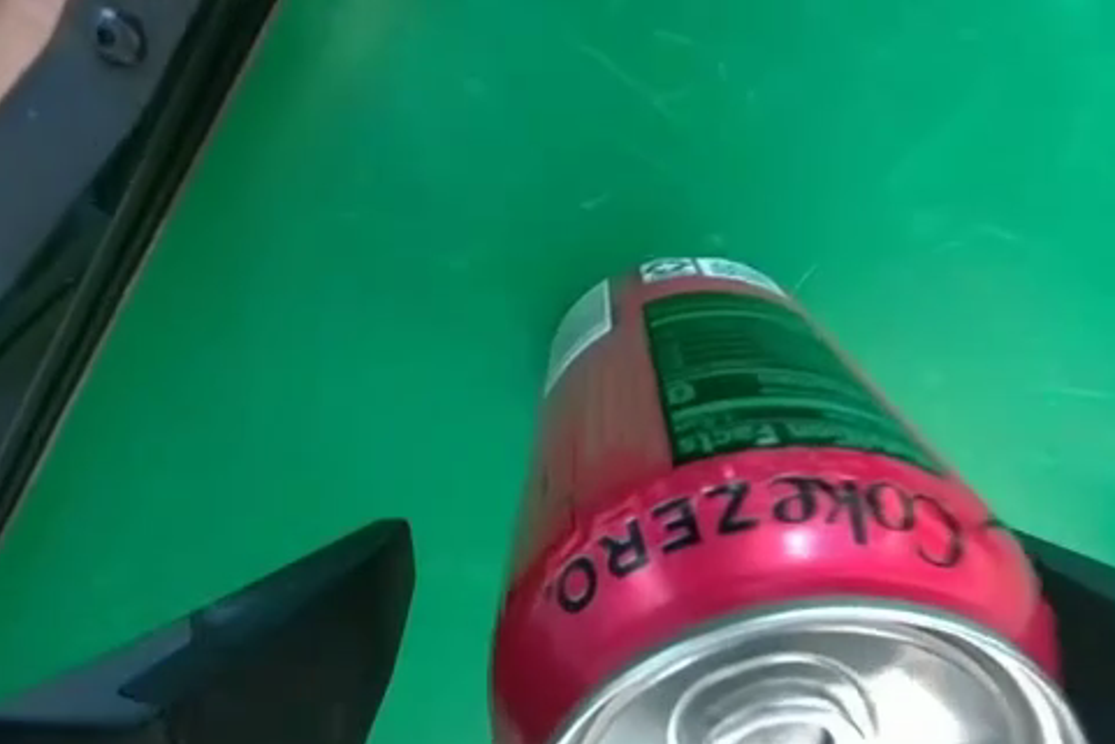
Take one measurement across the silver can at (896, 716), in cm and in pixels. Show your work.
Actual size ~ 4.8 cm
Endpoints: (576, 716), (1072, 716)
Apparent size = 1072 - 576 = 496 px
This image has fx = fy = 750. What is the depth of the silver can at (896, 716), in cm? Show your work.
Depth = focal length * actual size / apparent size = 750 * 4.8 / 496 = 7.3 cm
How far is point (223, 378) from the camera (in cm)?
18.3
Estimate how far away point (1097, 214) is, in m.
0.170
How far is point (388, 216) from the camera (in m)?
0.168
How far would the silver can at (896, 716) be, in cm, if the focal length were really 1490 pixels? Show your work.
Depth = focal length * actual size / apparent size = 1490 * 4.8 / 496 = 14.4 cm
